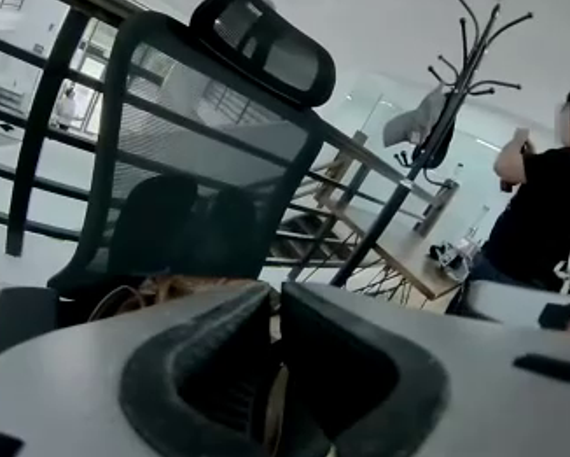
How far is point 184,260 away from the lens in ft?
1.767

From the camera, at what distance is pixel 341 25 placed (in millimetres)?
3561

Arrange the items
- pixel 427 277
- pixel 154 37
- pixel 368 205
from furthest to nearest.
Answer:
pixel 368 205, pixel 427 277, pixel 154 37

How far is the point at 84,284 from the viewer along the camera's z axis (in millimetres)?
425

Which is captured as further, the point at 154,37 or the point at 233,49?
the point at 233,49

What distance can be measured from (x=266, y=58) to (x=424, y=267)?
96.7cm

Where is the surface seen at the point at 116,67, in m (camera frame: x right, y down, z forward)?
(-0.255, -0.225, 0.297)

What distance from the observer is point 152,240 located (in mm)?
472

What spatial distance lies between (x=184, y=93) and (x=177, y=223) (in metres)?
0.243

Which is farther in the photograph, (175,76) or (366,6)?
(366,6)

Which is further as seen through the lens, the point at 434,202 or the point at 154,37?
the point at 434,202

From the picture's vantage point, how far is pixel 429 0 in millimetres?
2530

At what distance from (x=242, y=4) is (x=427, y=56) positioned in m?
4.182

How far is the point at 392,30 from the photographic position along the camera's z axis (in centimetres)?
327.2

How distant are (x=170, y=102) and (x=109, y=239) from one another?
25.9 centimetres

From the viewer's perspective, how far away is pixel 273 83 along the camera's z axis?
0.495m

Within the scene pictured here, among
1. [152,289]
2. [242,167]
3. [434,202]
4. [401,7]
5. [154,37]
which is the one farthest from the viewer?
[401,7]

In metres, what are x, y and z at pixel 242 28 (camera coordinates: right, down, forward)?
(-0.079, -0.365, 0.390)

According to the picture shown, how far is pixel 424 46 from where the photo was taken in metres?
3.091

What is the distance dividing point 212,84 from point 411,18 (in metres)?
4.295

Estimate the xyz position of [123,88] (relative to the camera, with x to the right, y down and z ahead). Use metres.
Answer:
(-0.251, -0.201, 0.321)

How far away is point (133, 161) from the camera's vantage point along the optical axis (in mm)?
385

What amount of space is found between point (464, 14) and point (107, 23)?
4089 mm
